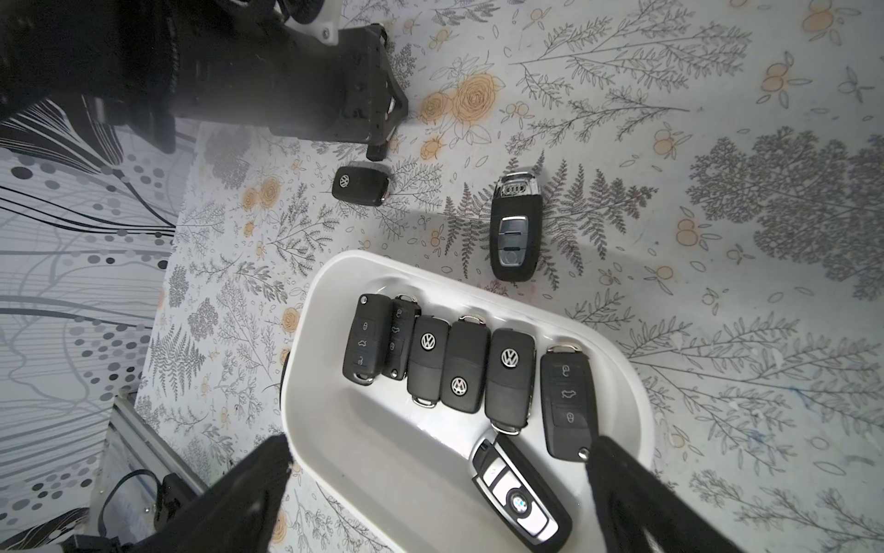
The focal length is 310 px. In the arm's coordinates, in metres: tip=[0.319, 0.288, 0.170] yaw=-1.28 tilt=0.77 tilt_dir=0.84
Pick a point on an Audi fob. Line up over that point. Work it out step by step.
Audi fob: at (516, 225)
Going straight down, the gripper lands at: (528, 389)
Offset right in the image ≈ -0.005 m
Offset up in the image ≈ 0.110 m
Image right, in the arm's axes = (cos(yaw), sin(yaw)) = (cos(-1.28), sin(-1.28)) = (0.287, -0.958)
Image up, in the arm's axes = (-sin(yaw), cos(yaw)) = (0.958, 0.287)
Move = offset right × image right + offset up × image up = -0.005 × (0.287, -0.958) + 0.110 × (0.958, 0.287) = (0.104, 0.036) m
Target = tip + move = (0.319, 0.288) + (0.104, 0.036) = (0.423, 0.324) m
Distance to move = √(0.104² + 0.036²) = 0.110 m
Lined up to begin with (within 0.02 m)? 0.110 ≥ 0.02, so no
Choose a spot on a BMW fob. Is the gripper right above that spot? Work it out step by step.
BMW fob: at (520, 498)
Going straight down, the gripper lands at: (528, 389)
Offset right in the image ≈ -0.008 m
Offset up in the image ≈ -0.066 m
Image right, in the arm's axes = (cos(yaw), sin(yaw)) = (cos(-1.28), sin(-1.28)) = (0.287, -0.958)
Image up, in the arm's axes = (-sin(yaw), cos(yaw)) = (0.958, 0.287)
Move = offset right × image right + offset up × image up = -0.008 × (0.287, -0.958) + (-0.066) × (0.958, 0.287) = (-0.066, -0.011) m
Target = tip + move = (0.319, 0.288) + (-0.066, -0.011) = (0.253, 0.277) m
Distance to move = √((-0.066)² + (-0.011)²) = 0.067 m
Lined up (within 0.02 m)? 0.067 ≥ 0.02, so no
